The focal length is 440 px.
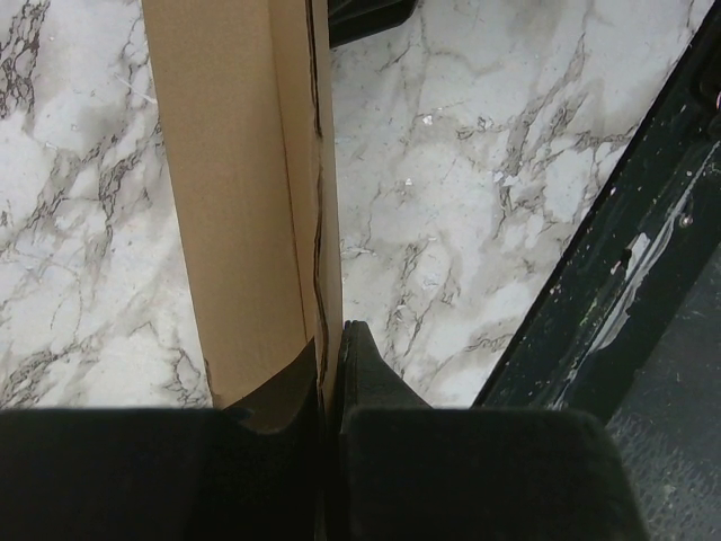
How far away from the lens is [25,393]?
0.283 metres

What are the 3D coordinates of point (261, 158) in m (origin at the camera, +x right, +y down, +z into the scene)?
(-0.046, -0.052, 0.196)

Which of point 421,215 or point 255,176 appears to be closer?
point 255,176

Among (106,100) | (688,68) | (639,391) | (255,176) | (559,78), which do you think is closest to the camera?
(255,176)

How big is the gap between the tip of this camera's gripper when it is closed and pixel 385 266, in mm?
175

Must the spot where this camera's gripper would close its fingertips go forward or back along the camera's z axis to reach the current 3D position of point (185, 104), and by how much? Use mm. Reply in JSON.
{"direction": "forward", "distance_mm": 45}

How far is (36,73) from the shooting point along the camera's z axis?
249 mm

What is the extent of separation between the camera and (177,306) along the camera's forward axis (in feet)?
0.963

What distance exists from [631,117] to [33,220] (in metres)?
0.425

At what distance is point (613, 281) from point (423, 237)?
176mm

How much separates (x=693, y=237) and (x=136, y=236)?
1.435 ft

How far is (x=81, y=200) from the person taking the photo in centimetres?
26.7

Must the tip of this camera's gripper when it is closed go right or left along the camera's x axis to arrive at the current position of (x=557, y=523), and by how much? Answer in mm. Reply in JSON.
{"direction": "right", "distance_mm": 20}

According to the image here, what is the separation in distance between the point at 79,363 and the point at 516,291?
31.7 centimetres

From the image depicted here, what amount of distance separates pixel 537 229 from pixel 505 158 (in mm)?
62

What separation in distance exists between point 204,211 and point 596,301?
12.59 inches

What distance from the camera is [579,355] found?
0.376 m

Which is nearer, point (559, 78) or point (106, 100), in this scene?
point (106, 100)

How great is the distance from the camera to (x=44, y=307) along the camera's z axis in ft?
0.903

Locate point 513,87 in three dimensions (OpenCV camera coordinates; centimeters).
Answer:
(10.6, -13.5, 31.4)

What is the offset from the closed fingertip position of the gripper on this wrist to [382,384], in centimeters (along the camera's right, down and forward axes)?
(1.1, 0.4, -5.9)

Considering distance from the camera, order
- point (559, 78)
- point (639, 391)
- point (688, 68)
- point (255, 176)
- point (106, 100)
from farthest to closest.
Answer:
point (639, 391) → point (688, 68) → point (559, 78) → point (106, 100) → point (255, 176)

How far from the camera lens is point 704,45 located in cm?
34.1

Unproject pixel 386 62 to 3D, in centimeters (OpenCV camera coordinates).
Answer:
(1.5, -14.2, 29.1)

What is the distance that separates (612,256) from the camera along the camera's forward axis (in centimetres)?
36.4

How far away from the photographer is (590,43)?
32.0 centimetres

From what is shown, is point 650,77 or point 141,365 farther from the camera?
point 650,77
